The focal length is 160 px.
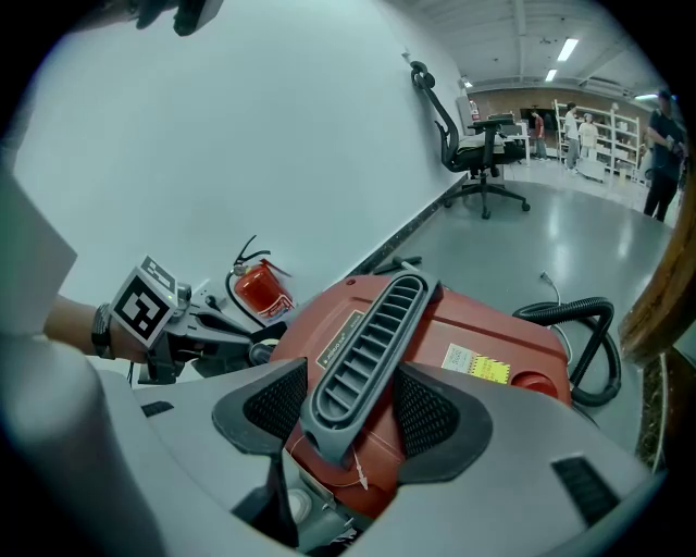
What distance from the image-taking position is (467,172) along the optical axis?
5.085 feet

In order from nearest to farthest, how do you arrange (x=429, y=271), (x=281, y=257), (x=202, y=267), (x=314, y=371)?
(x=314, y=371)
(x=202, y=267)
(x=281, y=257)
(x=429, y=271)

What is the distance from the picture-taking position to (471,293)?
1.907 feet

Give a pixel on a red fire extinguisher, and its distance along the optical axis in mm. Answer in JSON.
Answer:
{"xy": [261, 287], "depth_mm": 452}

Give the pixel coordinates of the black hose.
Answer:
(589,307)

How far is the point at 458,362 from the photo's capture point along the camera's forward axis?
0.094 metres

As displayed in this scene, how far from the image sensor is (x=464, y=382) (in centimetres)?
5.6

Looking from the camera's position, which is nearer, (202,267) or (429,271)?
(202,267)

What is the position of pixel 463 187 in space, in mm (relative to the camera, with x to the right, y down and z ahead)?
(1067, -862, 1226)

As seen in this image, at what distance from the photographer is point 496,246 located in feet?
2.286

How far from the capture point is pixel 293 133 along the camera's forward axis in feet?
1.520

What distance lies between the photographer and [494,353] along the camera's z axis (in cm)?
8.7

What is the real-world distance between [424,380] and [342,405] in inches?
1.88

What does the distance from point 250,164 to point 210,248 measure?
0.302 metres

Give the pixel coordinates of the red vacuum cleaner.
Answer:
(501,326)

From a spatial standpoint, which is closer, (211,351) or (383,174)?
(211,351)

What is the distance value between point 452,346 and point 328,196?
27.05 inches

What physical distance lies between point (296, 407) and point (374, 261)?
85.9 centimetres

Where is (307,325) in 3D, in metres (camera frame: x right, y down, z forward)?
(-0.042, 0.045, 0.157)

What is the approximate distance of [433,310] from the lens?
0.126 metres
